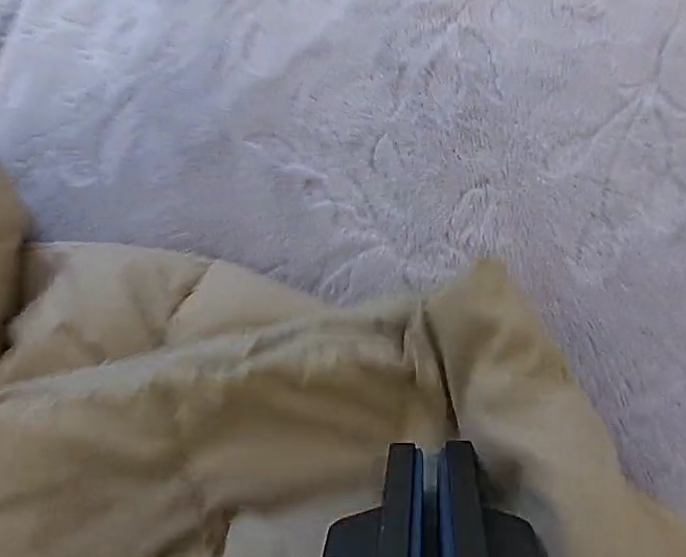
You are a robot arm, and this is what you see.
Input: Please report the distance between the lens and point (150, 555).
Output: 13.1 cm
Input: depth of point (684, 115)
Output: 15.1 cm
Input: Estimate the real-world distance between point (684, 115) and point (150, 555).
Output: 17.4 cm
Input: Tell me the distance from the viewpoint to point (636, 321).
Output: 14.6 cm
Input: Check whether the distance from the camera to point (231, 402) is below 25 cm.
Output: yes
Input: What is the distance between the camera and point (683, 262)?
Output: 14.3 cm
